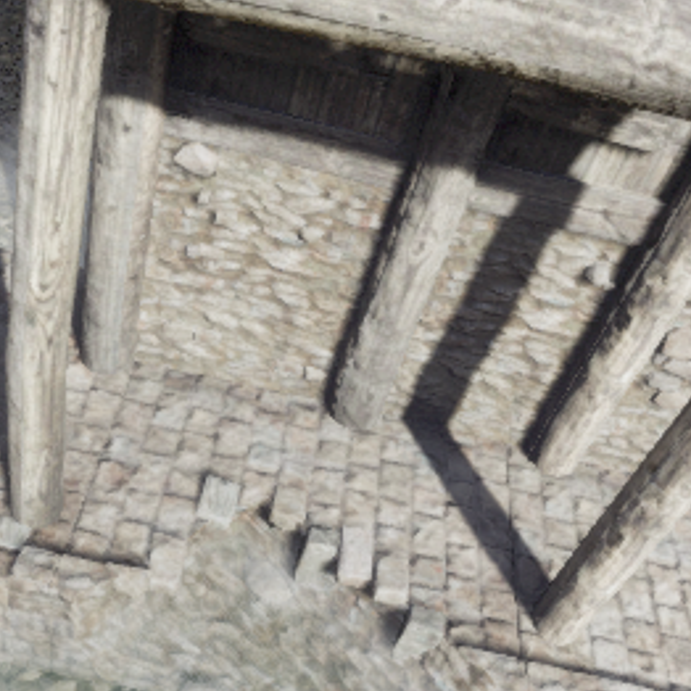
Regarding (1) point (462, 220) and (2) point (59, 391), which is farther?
(1) point (462, 220)

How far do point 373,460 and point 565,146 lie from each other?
3.40 meters

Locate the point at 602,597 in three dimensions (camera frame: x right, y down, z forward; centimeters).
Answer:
(204, 207, 693)

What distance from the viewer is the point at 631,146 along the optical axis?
6.82m

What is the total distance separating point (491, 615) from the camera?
294 inches

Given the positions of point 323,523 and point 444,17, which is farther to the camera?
point 323,523

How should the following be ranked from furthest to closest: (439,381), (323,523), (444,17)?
(439,381) → (323,523) → (444,17)

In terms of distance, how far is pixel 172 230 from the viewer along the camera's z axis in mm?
7694

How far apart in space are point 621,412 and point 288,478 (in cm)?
341

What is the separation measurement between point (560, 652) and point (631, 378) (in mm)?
2563

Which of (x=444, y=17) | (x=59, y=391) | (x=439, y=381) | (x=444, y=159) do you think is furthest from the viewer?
(x=439, y=381)

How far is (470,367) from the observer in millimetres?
8482

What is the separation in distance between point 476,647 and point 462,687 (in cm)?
35

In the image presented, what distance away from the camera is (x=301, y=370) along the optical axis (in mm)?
8650

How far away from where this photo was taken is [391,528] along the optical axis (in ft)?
25.9

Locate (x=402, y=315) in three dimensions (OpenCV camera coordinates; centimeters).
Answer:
(47, -23, 769)

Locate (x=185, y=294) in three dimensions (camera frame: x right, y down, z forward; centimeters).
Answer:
(-157, -47, 811)

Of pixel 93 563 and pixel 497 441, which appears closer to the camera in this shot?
pixel 93 563

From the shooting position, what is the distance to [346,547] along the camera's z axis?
7.56 metres

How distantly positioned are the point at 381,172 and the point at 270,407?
277 centimetres

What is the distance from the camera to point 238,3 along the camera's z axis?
4.12 m

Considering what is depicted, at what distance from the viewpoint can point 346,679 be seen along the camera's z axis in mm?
7598

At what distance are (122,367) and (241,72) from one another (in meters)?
3.26
